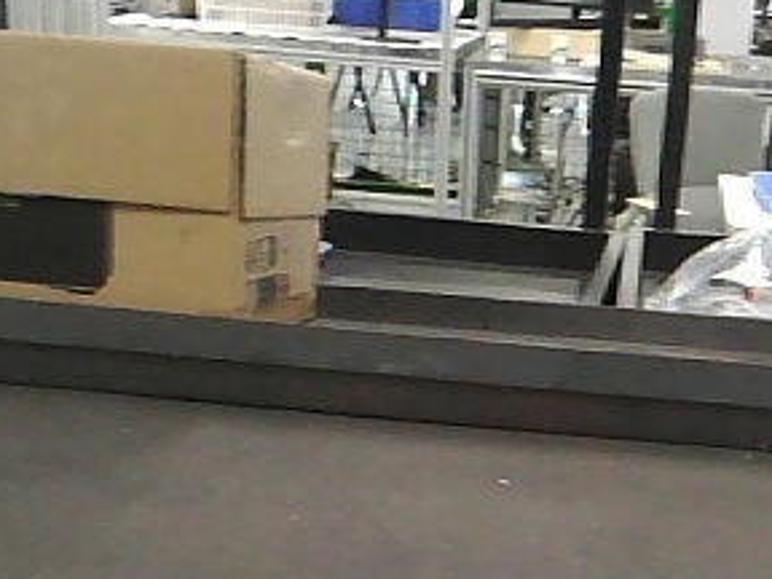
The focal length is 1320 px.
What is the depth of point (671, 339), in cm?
124.0
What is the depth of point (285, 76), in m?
1.128
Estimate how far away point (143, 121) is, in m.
1.061
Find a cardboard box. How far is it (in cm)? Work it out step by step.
Pixel: (111, 119)
Edge pixels: (5, 191), (19, 34)
Apparent size = √((19 - 5)² + (191 - 34)²) = 158 px
True size ≈ 12.6 cm
Distance from the camera = focal length · true size / apparent size = 1320 · 12.6 / 158 = 105.3 cm
